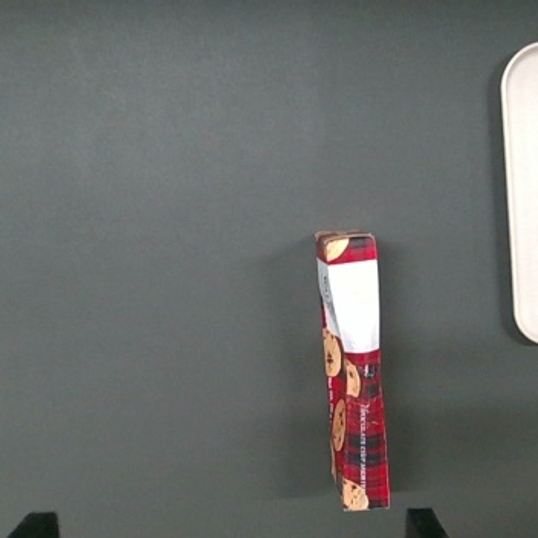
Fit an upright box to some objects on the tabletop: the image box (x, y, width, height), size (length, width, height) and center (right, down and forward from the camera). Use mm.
red cookie box: [316, 231, 74, 279]; [234, 45, 91]; [72, 83, 518] mm

